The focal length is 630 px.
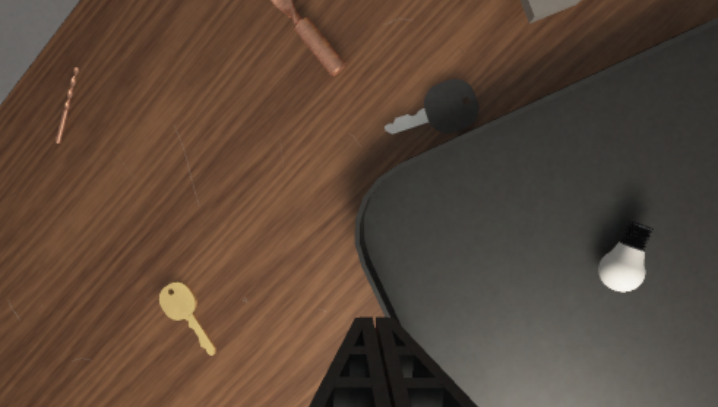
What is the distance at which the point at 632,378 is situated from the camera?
35.6 centimetres

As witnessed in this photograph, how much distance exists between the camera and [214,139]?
14.81 inches

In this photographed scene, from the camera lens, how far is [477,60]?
1.143ft

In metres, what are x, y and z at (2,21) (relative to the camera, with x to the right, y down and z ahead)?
(-0.483, -0.246, 0.801)

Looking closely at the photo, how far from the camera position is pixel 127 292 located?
0.40m

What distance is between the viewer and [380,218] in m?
0.36

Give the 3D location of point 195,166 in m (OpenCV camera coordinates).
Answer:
(-0.101, -0.023, 0.380)

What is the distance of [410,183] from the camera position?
0.36 m

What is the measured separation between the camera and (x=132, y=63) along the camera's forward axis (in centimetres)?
37.8

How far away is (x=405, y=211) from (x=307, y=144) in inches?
2.70

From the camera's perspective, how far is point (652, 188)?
34.2 centimetres

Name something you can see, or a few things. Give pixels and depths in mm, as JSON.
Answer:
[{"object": "bulb", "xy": [626, 259], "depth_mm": 330}, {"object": "key", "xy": [442, 109], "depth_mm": 351}]
